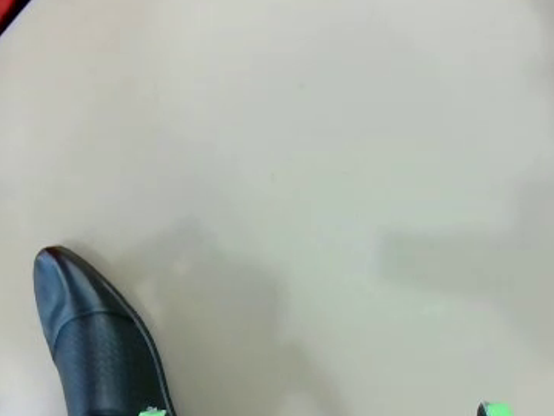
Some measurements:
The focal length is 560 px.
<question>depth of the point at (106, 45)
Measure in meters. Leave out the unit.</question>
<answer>0.406</answer>
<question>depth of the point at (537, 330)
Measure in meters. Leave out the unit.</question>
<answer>0.301</answer>
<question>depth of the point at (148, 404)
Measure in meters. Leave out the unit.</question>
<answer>0.349</answer>
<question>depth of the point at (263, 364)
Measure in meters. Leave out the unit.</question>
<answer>0.366</answer>
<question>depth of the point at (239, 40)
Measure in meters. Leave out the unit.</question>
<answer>0.366</answer>
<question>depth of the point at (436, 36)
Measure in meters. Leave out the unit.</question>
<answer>0.319</answer>
